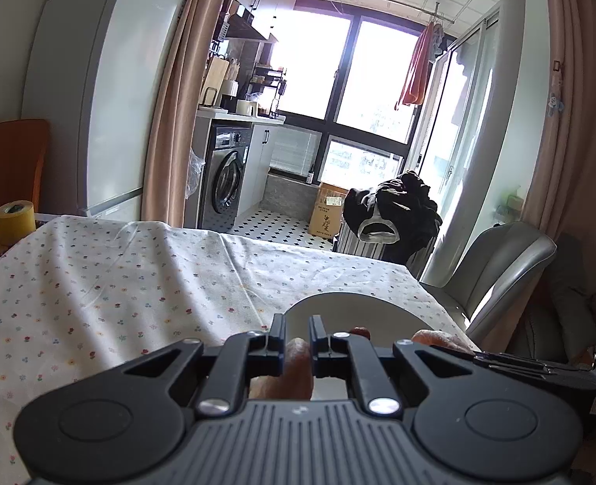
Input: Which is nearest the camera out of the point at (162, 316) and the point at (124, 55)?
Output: The point at (162, 316).
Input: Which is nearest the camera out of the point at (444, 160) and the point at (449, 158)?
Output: The point at (449, 158).
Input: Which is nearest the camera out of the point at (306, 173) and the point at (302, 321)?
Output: The point at (302, 321).
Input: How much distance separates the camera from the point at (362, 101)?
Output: 8.1 ft.
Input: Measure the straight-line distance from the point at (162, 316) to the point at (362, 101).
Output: 8.9 ft.
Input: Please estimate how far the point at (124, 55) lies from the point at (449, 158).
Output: 5.3 ft.
